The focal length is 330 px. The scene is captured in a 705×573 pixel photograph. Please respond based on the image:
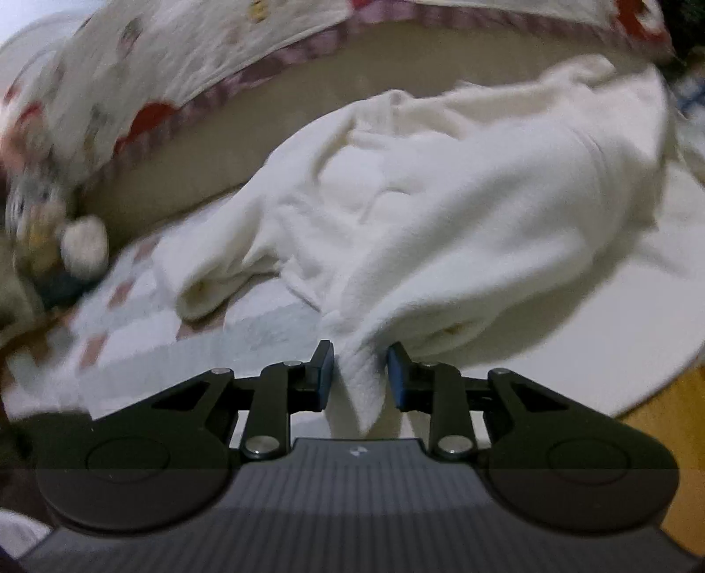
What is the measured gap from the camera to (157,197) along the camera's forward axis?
25.46 inches

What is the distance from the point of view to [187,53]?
0.458 metres

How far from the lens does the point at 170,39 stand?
436 mm

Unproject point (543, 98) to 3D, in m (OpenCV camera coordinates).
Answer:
(0.228, -0.215, 0.316)

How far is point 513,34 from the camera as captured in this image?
0.460m

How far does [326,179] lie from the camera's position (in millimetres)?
331

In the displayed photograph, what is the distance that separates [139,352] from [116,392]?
2.51 inches

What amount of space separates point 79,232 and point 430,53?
0.793 m

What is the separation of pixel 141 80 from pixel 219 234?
18.72 inches

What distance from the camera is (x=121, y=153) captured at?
22.00 inches

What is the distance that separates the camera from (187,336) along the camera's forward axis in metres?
0.343

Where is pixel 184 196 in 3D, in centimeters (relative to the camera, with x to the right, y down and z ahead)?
(-38.3, -17.4, 65.6)

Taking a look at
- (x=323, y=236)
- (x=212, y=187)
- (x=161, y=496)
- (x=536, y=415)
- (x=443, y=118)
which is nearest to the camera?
(x=161, y=496)

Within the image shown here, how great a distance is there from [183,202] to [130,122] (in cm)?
22.9

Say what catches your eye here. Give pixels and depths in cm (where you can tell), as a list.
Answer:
- plush blanket (154,66): 46.3 cm
- white garment (441,210)

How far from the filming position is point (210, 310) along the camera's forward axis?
1.125 feet

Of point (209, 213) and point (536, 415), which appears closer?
point (536, 415)

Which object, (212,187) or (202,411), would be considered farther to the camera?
(212,187)
